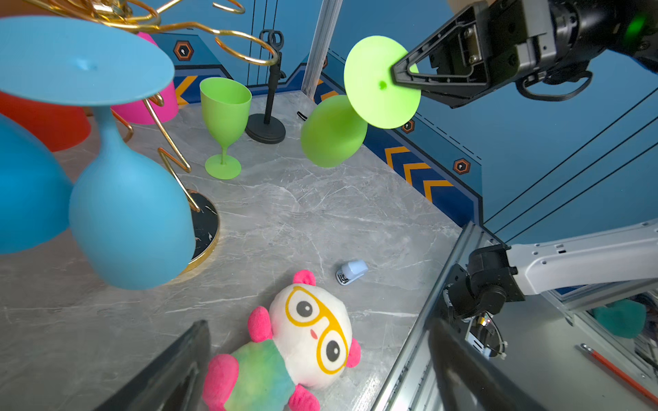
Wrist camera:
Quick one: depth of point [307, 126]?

317 mm.

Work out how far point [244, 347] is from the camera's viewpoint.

280 mm.

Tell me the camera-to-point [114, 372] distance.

266 mm.

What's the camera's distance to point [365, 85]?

199 mm.

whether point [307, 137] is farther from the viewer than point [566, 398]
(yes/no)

No.

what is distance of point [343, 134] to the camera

282 mm.

